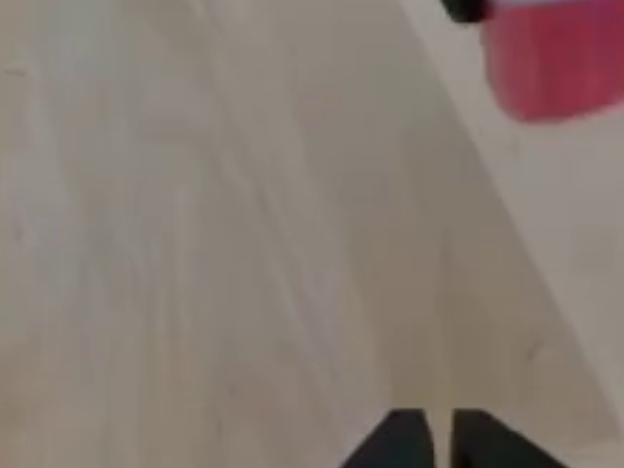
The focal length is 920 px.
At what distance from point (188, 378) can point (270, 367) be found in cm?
2.0

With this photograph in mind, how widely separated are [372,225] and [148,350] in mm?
69

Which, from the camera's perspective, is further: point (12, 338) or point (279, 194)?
point (279, 194)

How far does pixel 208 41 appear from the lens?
0.315m

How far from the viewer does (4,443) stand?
208mm

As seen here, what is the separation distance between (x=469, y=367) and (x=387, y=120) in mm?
93

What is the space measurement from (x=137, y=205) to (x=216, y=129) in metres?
0.038

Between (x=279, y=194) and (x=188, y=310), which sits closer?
(x=188, y=310)

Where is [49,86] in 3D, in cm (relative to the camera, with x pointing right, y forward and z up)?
(-8.4, 30.2, 4.7)

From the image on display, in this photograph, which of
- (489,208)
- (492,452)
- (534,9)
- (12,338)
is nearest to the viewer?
(492,452)

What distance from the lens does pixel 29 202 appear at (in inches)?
10.37

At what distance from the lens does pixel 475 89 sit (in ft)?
0.946

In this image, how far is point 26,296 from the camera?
0.239 metres

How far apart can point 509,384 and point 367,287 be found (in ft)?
0.146

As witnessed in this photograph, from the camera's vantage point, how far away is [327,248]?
244 millimetres

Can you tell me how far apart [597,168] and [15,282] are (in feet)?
0.533

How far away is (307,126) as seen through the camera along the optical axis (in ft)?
0.921

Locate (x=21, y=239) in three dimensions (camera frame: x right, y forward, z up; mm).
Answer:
(-79, 253, -2)

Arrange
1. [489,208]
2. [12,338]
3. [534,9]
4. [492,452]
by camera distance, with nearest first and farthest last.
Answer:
1. [492,452]
2. [534,9]
3. [12,338]
4. [489,208]

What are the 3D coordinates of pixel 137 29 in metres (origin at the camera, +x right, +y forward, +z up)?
(-0.059, 0.321, 0.069)

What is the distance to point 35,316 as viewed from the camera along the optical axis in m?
0.234

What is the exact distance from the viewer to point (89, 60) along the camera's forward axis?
0.310 metres
